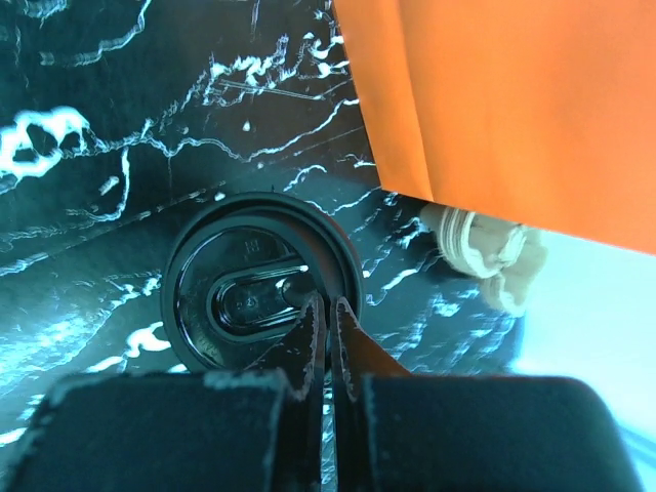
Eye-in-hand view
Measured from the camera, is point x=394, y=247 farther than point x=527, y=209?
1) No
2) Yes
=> 2
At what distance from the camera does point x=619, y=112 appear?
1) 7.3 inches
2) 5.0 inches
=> 1
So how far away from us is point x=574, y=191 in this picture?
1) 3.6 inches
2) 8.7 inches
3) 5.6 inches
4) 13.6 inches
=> 2
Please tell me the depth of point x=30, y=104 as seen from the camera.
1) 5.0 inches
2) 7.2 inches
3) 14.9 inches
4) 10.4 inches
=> 2
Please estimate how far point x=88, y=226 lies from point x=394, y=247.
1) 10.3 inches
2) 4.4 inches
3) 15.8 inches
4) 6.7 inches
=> 1
